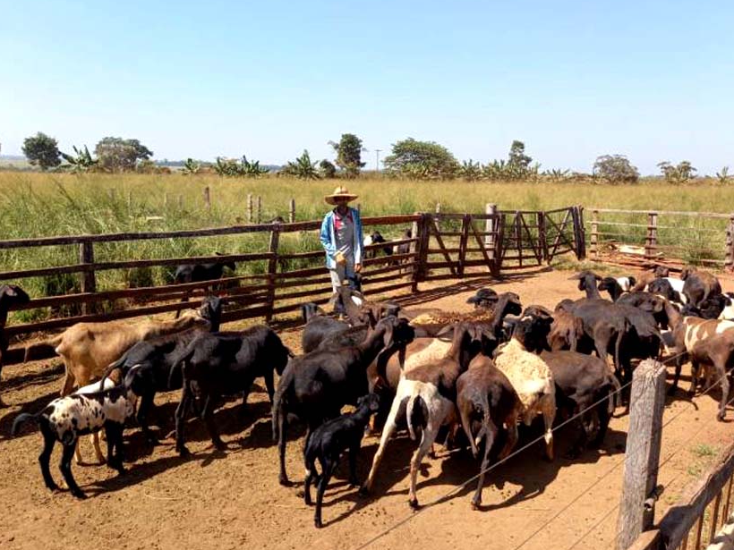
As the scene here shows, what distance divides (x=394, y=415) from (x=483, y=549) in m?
1.32

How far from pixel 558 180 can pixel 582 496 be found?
4152 cm

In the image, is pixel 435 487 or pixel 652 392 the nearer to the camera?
pixel 652 392

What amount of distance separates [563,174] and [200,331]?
43182 millimetres

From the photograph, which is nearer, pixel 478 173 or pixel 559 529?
pixel 559 529

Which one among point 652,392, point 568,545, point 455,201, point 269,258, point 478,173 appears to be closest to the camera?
point 652,392

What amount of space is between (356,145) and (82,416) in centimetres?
6199

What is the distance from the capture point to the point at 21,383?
7.87m

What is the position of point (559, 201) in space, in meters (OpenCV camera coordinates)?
(8.66, -3.31, 27.93)

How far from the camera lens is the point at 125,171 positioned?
35.3m

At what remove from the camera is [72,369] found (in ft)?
22.8

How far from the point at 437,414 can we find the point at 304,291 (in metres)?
6.53

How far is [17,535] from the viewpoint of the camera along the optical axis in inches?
187

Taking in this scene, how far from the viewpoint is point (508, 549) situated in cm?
456

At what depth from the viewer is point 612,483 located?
5.50 meters

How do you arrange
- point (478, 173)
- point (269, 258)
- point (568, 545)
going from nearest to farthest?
point (568, 545), point (269, 258), point (478, 173)

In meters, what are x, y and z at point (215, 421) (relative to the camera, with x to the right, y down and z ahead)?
(-1.70, 1.64, 6.93)

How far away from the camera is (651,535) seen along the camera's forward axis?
2.70 m

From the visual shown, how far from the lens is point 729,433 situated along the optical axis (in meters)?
6.55

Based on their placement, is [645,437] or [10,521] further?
[10,521]

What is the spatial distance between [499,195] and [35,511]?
26.5 metres

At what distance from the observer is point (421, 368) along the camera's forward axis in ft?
19.0

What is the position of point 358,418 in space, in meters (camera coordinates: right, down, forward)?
(-0.07, 1.22, 5.24)
